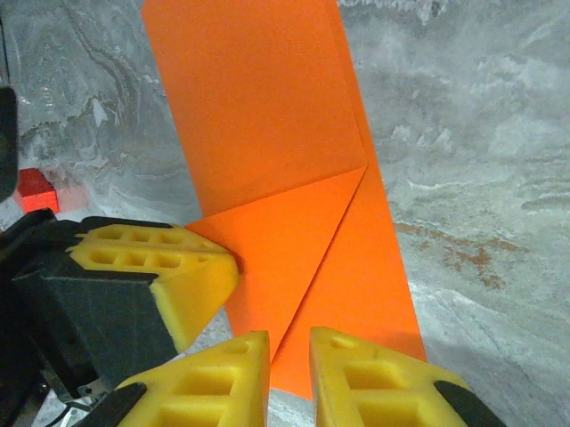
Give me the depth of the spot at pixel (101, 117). Roughly 23.3 centimetres.
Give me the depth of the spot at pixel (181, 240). Roughly 15.8 centimetres.
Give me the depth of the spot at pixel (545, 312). Roughly 8.5 centimetres.
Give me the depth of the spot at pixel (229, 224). Roughly 15.8 centimetres.
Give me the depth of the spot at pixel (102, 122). Roughly 23.4 centimetres.
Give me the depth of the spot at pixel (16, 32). Roughly 30.5 centimetres.
